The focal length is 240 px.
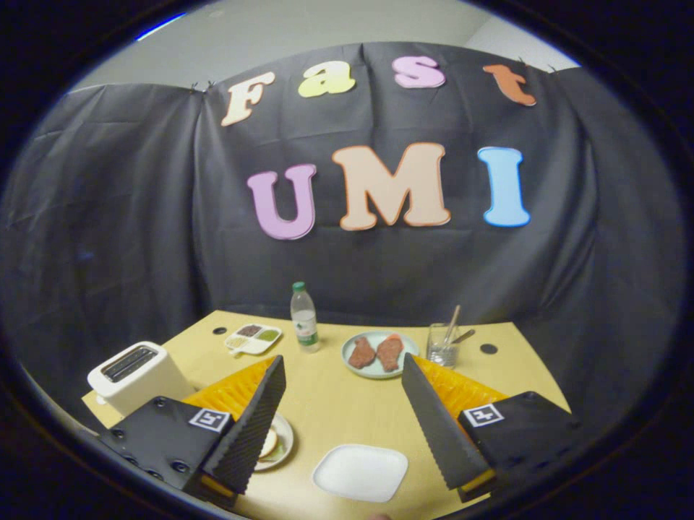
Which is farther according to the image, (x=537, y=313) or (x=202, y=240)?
(x=202, y=240)

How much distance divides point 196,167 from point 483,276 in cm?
135.9

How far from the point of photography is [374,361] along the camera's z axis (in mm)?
570

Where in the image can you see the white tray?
(361,473)

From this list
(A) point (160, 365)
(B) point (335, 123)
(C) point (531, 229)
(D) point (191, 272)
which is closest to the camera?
(A) point (160, 365)

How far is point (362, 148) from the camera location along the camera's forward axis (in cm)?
72.8

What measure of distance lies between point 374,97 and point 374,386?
3.402 feet

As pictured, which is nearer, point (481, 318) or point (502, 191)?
point (502, 191)

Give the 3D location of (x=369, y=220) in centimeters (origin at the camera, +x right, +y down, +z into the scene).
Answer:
(7.7, -15.3, 78.9)

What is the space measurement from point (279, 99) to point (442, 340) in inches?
46.05

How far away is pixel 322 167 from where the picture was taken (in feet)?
2.570

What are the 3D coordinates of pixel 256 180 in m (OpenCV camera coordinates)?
(-0.360, -0.368, 0.858)

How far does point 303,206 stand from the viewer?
83.5 cm

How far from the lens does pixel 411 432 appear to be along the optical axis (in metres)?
0.321

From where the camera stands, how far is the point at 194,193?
945 mm

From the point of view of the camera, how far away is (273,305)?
0.990 m

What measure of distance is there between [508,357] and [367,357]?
40.8 centimetres

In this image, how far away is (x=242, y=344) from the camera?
25.15 inches

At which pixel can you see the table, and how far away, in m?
[325, 405], 0.419 m
